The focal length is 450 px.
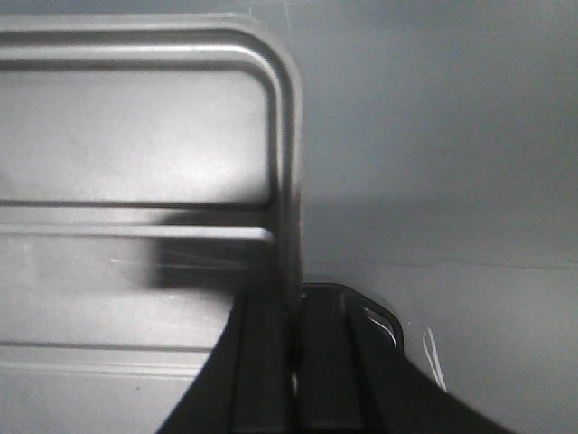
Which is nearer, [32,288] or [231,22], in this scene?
[231,22]

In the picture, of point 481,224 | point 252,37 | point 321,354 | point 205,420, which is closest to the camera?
point 205,420

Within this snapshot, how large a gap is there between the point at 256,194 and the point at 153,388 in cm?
6.3

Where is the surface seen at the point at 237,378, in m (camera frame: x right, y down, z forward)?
(-0.009, 0.029, 0.074)

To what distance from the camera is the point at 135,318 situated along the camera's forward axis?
4.79 inches

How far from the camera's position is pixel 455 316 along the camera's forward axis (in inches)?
37.64

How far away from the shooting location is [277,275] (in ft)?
0.379

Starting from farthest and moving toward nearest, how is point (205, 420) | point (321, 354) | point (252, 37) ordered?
point (252, 37), point (321, 354), point (205, 420)

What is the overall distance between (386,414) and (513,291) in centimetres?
101.5

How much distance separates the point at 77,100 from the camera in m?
0.111

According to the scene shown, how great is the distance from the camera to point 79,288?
0.397 feet

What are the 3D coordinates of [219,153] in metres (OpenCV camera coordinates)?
(-0.017, -0.012, 0.110)

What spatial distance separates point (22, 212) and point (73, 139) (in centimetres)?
2.5

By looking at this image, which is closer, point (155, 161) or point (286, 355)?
point (286, 355)

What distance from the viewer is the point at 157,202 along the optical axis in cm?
11.3

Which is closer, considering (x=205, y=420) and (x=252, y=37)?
(x=205, y=420)

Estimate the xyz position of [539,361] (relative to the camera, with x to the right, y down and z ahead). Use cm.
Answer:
(53.1, 33.9, 95.2)

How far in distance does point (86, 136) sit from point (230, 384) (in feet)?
0.243

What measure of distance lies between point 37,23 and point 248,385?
0.098 metres

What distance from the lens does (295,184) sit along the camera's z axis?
0.384 ft

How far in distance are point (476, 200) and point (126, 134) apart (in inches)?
38.04

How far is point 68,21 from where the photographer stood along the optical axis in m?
0.108

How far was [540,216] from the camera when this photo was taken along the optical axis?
96.0 centimetres
